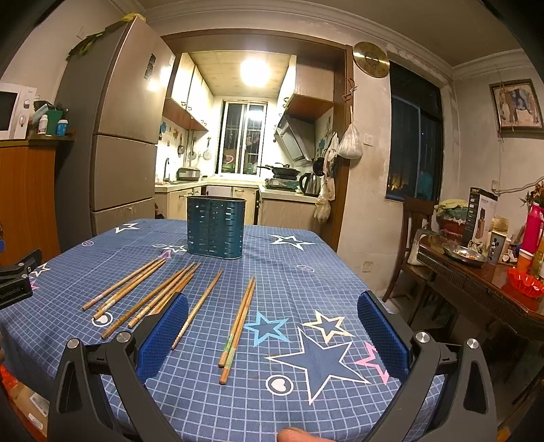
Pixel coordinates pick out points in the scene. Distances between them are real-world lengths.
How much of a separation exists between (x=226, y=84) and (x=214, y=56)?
86.5 centimetres

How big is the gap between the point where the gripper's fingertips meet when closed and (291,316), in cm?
18.9

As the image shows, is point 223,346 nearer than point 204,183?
Yes

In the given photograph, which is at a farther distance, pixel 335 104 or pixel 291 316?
pixel 335 104

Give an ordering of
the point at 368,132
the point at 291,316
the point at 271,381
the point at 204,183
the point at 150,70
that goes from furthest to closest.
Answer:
the point at 204,183, the point at 368,132, the point at 150,70, the point at 291,316, the point at 271,381

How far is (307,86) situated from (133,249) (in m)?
1.753

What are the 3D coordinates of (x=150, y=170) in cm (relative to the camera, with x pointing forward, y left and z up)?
(111.3, 75.4, 38.4)

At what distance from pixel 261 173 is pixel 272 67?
1.851 meters

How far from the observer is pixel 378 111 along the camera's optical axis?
127.1 cm

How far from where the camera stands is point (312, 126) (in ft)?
7.013

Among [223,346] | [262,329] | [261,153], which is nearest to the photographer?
[223,346]

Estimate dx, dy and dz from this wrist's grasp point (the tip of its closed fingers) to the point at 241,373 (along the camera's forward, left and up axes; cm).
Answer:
(5.4, 3.2, -11.4)

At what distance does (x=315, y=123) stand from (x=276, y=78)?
95.8 cm

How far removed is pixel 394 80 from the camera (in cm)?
127.1

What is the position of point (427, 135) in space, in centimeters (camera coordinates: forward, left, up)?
(144.6, -151.4, 92.8)

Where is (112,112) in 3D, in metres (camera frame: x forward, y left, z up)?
(0.637, 0.731, 0.549)

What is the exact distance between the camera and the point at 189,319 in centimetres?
25.4

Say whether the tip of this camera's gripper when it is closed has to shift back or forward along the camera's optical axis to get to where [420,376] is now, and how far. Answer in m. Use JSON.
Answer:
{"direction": "back", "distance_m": 0.088}

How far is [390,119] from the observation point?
1.297 m

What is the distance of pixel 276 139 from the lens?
326.6 centimetres

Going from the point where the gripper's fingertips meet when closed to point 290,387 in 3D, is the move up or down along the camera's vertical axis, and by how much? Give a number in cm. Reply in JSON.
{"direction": "down", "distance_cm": 12.2}

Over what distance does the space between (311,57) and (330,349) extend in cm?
204.6

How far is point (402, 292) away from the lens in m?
1.606

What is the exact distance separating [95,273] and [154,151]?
1.071 meters

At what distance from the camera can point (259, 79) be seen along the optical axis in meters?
2.347

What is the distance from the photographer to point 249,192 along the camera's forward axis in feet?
10.026
